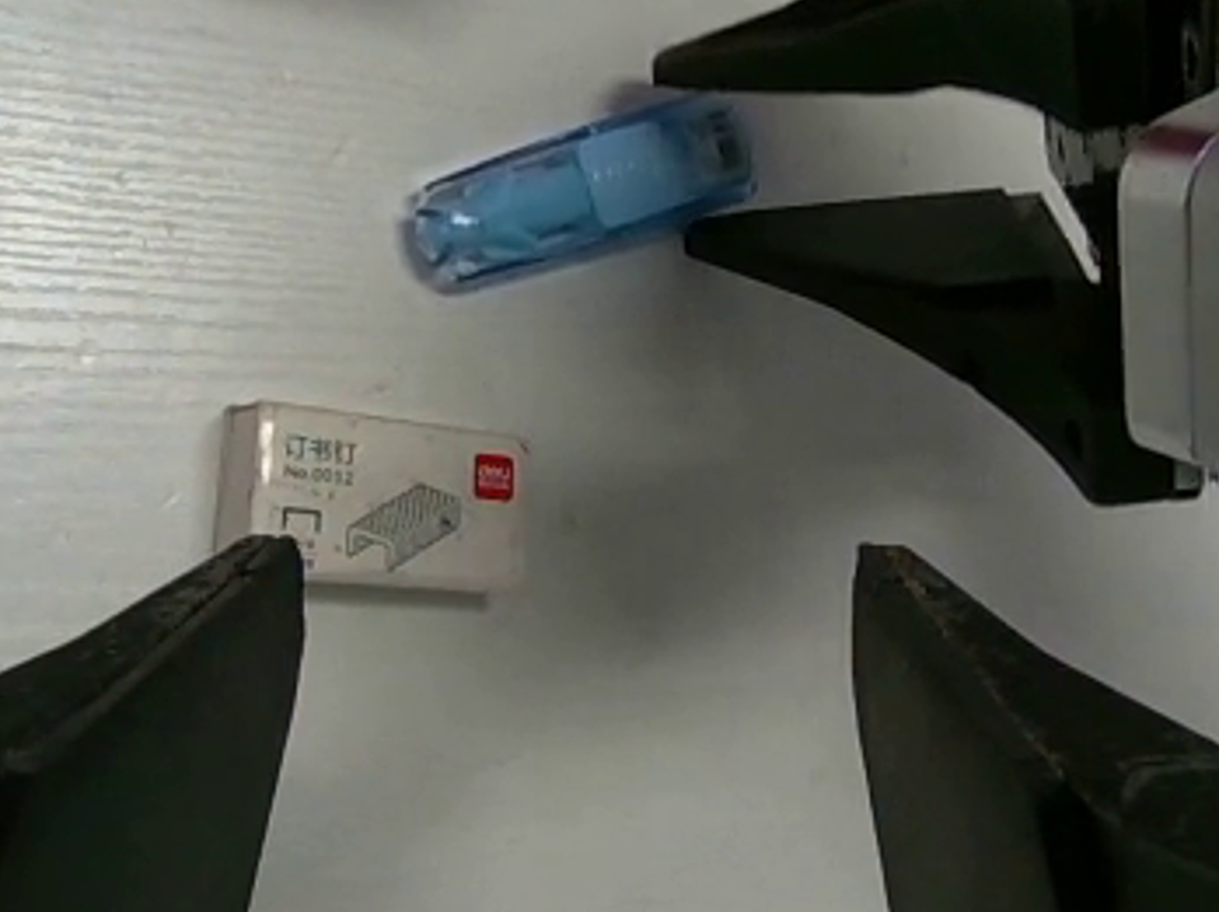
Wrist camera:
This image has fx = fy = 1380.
Grasp planning: width of the light blue pen at (x=567, y=197)? Tell me briefly. -> Close to 25 mm.
